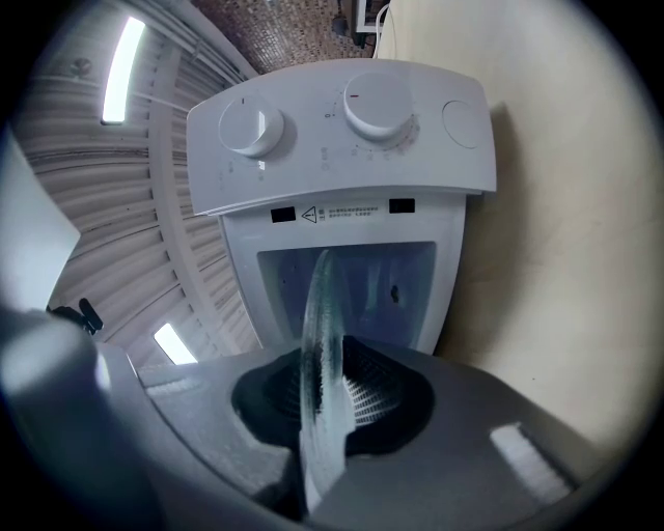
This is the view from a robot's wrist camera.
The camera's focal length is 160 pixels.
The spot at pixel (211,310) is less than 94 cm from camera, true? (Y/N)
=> N
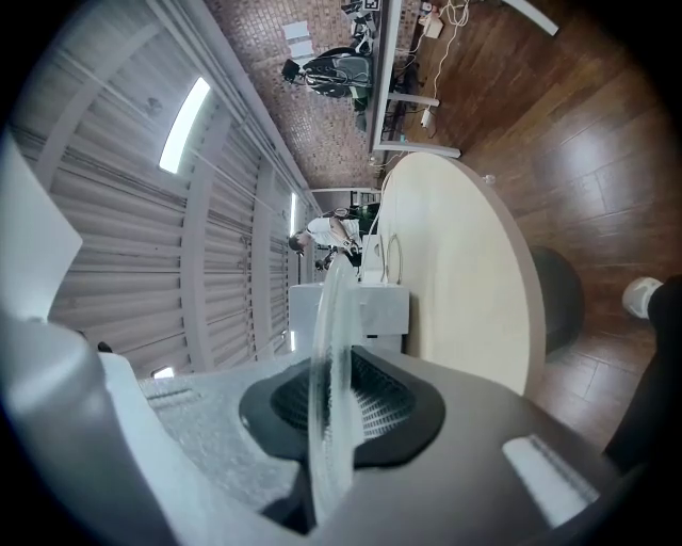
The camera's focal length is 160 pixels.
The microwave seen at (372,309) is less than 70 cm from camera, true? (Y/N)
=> Y
